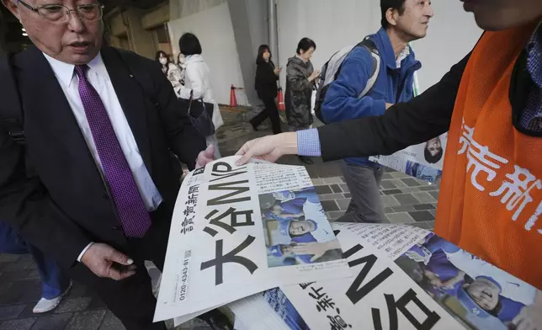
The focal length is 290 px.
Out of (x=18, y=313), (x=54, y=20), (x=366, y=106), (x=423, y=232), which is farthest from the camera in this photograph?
(x=18, y=313)

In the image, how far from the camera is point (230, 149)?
486 cm

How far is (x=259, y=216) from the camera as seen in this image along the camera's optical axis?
733mm

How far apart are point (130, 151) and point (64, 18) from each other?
51cm

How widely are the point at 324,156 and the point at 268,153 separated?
19 cm

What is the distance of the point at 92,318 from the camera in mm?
1896

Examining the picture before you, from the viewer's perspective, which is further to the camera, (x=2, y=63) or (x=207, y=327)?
(x=207, y=327)

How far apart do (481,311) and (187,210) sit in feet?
2.20

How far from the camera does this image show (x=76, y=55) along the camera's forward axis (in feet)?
3.49

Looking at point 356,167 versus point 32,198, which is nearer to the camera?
point 32,198

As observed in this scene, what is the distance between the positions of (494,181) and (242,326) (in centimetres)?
60

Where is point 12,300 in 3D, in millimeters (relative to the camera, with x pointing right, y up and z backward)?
(-1907, -996, -2102)

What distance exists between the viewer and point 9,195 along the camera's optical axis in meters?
1.03

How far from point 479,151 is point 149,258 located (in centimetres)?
139

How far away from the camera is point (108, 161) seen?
1.13 meters

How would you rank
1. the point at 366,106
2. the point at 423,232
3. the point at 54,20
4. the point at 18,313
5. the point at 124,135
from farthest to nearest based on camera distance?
the point at 18,313 → the point at 366,106 → the point at 124,135 → the point at 54,20 → the point at 423,232

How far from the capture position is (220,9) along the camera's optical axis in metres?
8.20

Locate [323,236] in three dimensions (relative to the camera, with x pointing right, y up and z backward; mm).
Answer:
(121, -163, -653)

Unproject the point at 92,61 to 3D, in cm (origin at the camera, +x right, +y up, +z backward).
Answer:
(-72, 42, -116)

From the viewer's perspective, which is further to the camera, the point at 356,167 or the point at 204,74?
the point at 204,74

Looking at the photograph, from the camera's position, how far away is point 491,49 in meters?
0.65

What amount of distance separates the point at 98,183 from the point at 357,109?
1315 millimetres

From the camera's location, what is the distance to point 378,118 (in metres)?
0.97
